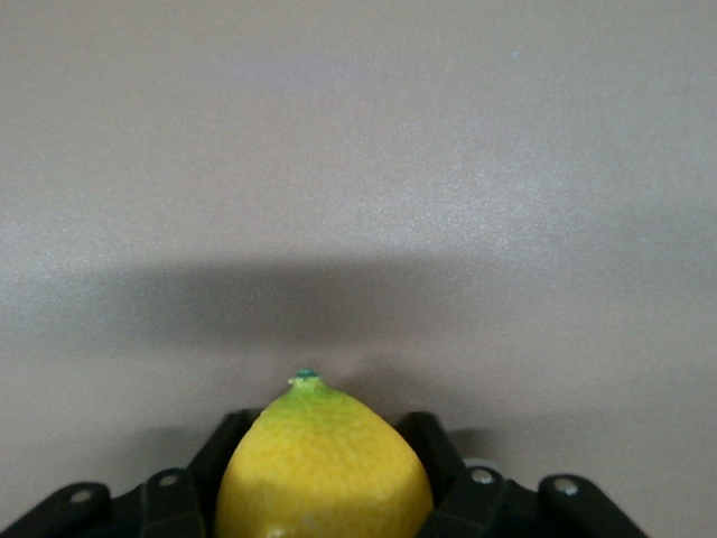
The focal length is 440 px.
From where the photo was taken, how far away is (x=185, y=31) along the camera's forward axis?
14.1 centimetres

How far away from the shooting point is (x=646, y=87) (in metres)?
0.139

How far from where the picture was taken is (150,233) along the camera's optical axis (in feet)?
0.471

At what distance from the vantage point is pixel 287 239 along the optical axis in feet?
0.465

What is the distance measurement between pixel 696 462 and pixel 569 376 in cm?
5.1

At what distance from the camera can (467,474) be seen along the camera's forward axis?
113mm

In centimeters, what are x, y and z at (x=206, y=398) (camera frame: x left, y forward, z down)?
(5.2, 14.5, 4.3)

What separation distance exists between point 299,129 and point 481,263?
7.3cm

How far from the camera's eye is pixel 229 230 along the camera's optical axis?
143 mm

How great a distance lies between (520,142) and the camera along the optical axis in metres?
0.139

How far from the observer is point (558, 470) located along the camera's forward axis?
143 mm

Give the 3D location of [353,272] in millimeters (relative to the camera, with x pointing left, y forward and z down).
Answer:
(3, 142, 1)

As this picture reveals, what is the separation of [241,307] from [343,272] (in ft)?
0.117

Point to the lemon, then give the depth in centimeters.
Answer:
[326, 476], 10.8 centimeters

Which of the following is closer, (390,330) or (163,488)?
(163,488)

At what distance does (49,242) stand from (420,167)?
0.416 ft

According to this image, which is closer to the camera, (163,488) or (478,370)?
(163,488)
